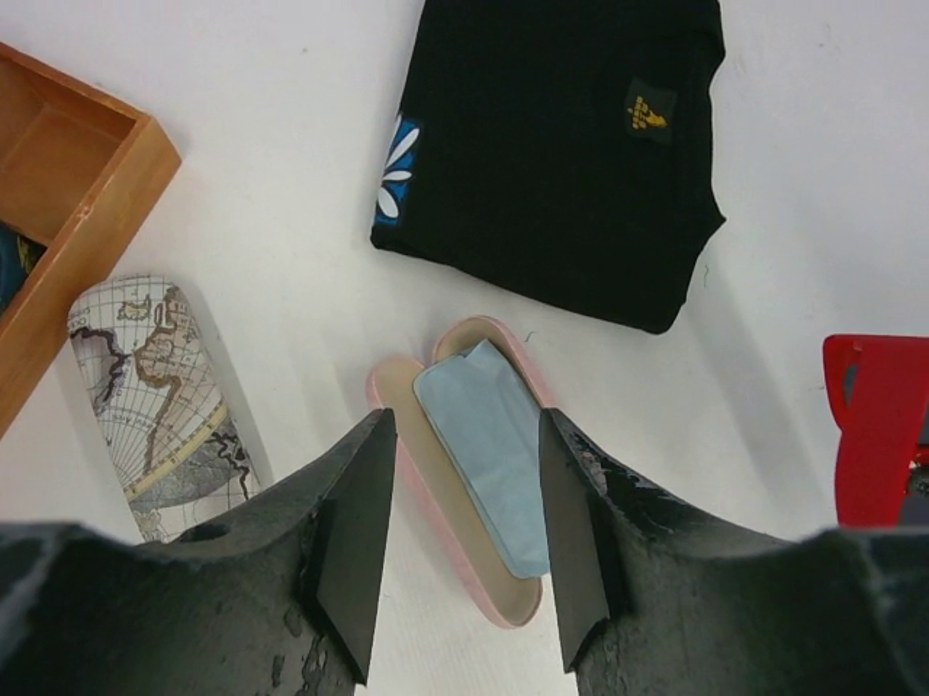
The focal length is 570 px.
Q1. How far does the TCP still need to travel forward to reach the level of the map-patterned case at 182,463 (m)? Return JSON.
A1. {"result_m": 0.057}

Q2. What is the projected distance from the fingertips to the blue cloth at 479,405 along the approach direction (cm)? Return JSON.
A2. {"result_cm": 10.7}

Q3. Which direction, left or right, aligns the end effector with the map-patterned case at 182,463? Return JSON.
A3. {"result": "left"}

